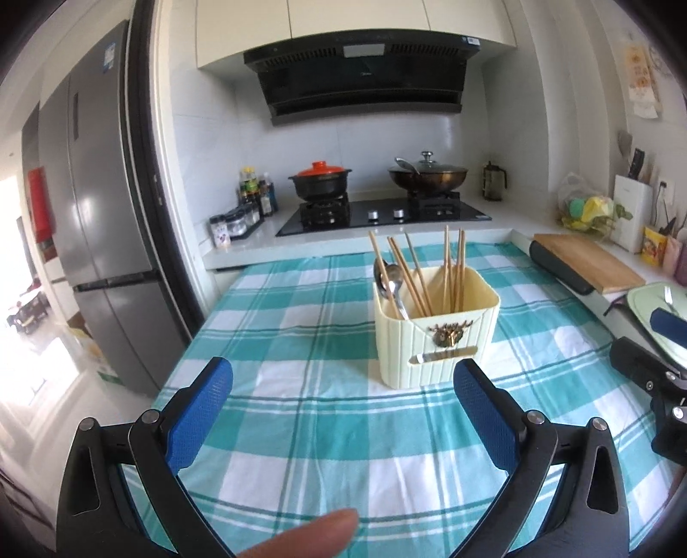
Query: So how far away from us is the spot at pixel (332, 307) in this picture? Round it. Write numbers in words.
Result: fifty-five centimetres
Query: The spot at pixel (124, 269) vs the spot at pixel (294, 388): is the first one farther from the camera?
Result: yep
Query: What's the distance to the spot at pixel (326, 260) from the camera position? Round it. Write numbers in words.
Result: seventy-seven centimetres
Query: Taking depth into account, what's the distance between the spot at pixel (326, 260) and the spot at pixel (332, 307)? Round it. Write numbers in words.
Result: twenty-four centimetres
Query: At what distance from the camera does the spot at pixel (219, 489) appear? Round it. Write numbers in words.
Result: twenty-two centimetres
Query: Does the spot at pixel (153, 183) sit beyond the 100 centimetres mark from the camera?
Result: nope
Query: Distance of the spot at pixel (181, 340) from the lens? Round it. Write numbers in words.
Result: ninety centimetres
